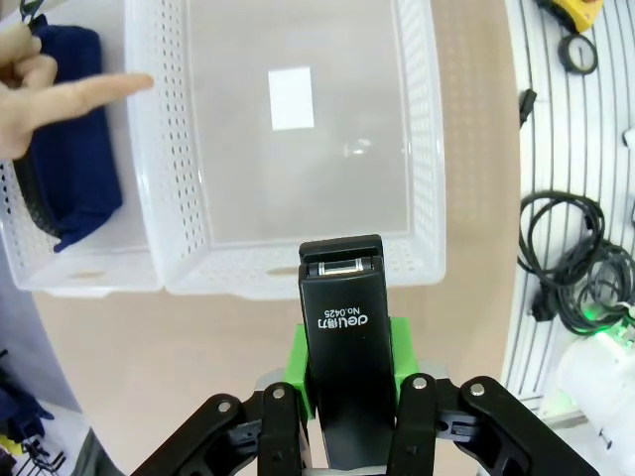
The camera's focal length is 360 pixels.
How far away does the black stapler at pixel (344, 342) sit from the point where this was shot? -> Roughly 11.0 centimetres
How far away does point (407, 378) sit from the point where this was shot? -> Roughly 10.5 centimetres
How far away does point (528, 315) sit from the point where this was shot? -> Roughly 47.0 centimetres
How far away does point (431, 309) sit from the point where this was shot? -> Roughly 33.4 centimetres
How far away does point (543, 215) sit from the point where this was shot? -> Roughly 42.6 centimetres
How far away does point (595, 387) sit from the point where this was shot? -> Roughly 38.5 centimetres
